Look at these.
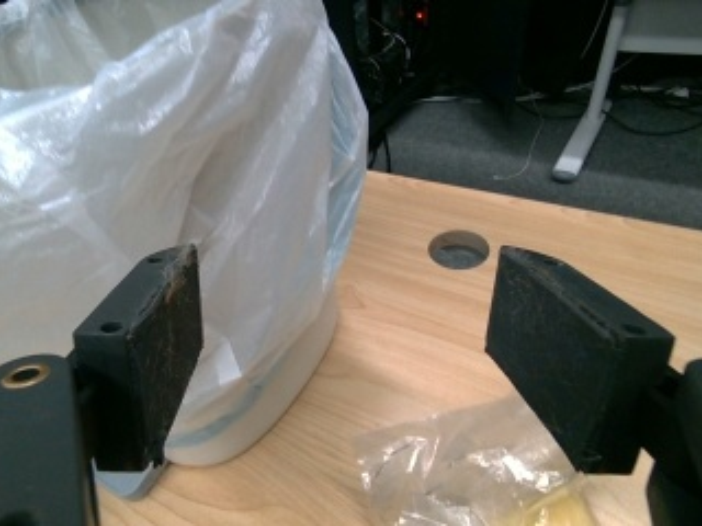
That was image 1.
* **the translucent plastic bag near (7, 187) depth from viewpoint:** 122 mm
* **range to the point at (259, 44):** 181 mm
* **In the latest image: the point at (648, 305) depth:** 352 mm
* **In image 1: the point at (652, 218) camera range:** 1321 mm
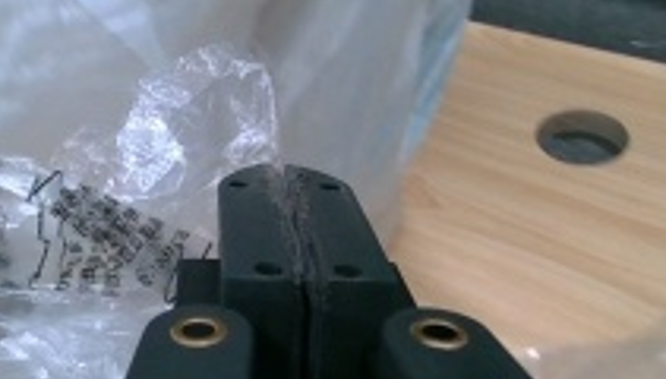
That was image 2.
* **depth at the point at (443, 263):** 376 mm
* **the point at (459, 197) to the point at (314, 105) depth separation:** 175 mm
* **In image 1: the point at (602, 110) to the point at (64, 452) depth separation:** 1601 mm
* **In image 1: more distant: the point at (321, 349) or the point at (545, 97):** the point at (545, 97)
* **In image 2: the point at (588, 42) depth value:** 1516 mm
